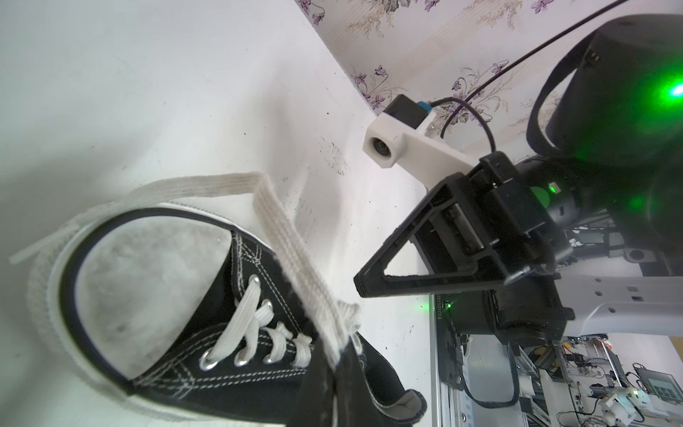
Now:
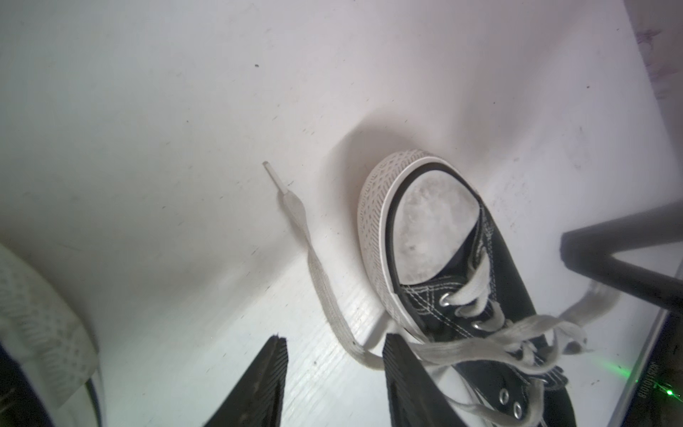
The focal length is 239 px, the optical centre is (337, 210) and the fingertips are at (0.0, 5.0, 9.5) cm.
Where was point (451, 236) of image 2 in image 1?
[189, 285]
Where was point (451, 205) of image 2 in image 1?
[180, 249]
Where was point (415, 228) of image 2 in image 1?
[117, 300]
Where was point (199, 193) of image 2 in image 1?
out of view
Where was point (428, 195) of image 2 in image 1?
[130, 252]
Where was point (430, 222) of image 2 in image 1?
[146, 283]
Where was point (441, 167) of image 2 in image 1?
[149, 212]
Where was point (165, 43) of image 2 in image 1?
out of view
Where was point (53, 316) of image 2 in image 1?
out of view
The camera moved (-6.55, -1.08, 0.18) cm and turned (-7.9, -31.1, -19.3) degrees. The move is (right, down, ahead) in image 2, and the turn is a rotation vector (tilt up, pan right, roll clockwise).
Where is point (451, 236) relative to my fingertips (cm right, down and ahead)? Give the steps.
In image 1: (189, 285)
Lens distortion: small
With the camera's turn undone = (189, 285) rotated by (7.9, 31.1, 19.3) degrees = (326, 217)
Parallax in x = 326 - 451 = -125 px
Pixels from centre = 326 - 337 = -11 px
Depth = (focal length · move right - pixels from centre · move ahead) / parallax = (239 · (-6.55) - (-11) · 0.18) / (-125) = (-1565.45 - (-1.98)) / (-125) = -1563.47 / (-125) = 12.5 cm
Right of the camera = (x - centre x) · depth / focal length = (451 - 337) · 12.5 / 239 = 6.0 cm
Down from the camera = (y - centre y) · depth / focal length = (236 - 210) · 12.5 / 239 = 1.4 cm
Offset = (right, down, depth) - fingertips = (6.0, 1.4, 12.5) - (0.0, 5.0, 9.5) = (6.0, -3.6, 3.0) cm
If I closed now, would that point be between the fingertips? no
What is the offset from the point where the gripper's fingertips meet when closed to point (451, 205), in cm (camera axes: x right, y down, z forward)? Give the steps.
In image 1: (180, 249)
Lens distortion: small
With the camera's turn undone = (180, 249) rotated by (7.9, 31.1, 19.3) degrees = (328, 187)
Parallax in x = 328 - 451 = -123 px
Pixels from centre = 328 - 337 = -9 px
Depth = (focal length · move right - pixels from centre · move ahead) / parallax = (239 · (-6.55) - (-9) · 0.18) / (-123) = (-1565.45 - (-1.62)) / (-123) = -1563.83 / (-123) = 12.7 cm
Right of the camera = (x - centre x) · depth / focal length = (451 - 337) · 12.7 / 239 = 6.1 cm
Down from the camera = (y - centre y) · depth / focal length = (205 - 210) · 12.7 / 239 = -0.3 cm
Offset = (right, down, depth) - fingertips = (6.1, -0.3, 12.7) - (0.0, 5.0, 9.5) = (6.1, -5.3, 3.2) cm
If I closed now, would that point be between the fingertips? no
